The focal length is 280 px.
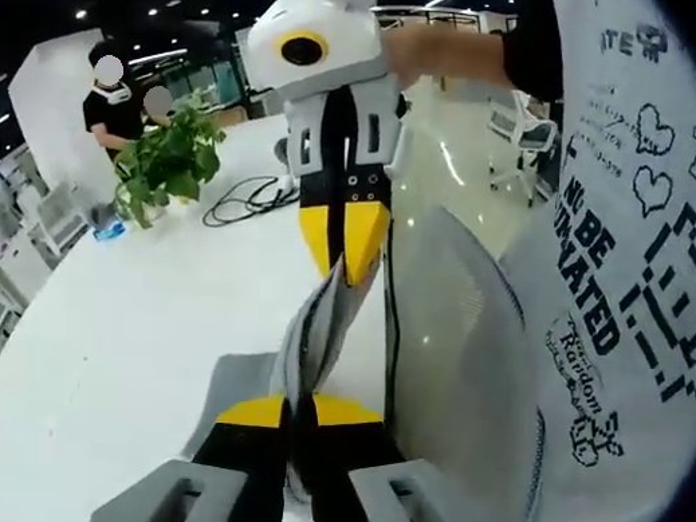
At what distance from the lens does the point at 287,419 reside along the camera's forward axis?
93 mm

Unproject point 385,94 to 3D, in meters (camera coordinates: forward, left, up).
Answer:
(0.154, -0.026, 0.102)

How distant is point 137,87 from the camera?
111.2cm

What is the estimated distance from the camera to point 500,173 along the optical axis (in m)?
2.41

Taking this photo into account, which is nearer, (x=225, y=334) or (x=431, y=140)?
(x=225, y=334)

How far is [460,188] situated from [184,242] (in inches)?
88.10

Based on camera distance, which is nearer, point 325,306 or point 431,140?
point 325,306

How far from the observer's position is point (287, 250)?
57.8 centimetres

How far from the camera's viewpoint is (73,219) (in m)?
1.71

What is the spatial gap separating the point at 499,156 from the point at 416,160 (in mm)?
1018

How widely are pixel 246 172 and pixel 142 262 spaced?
484 millimetres

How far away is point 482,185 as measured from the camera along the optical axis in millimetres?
2289

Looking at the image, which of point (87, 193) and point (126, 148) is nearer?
point (126, 148)

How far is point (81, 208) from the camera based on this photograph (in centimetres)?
182.3

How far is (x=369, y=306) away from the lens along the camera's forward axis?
0.45 meters

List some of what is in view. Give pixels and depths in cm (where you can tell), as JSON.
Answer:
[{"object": "potted plant", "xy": [165, 154], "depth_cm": 58.5}, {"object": "printed white shirt", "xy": [641, 275]}, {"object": "grey towel", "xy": [317, 336], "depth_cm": 13.3}, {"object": "white table", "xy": [132, 369], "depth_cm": 37.2}]

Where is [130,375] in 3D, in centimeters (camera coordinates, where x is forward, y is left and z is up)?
(36.2, 37.6, -20.4)

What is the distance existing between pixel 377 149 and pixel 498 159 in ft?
10.38
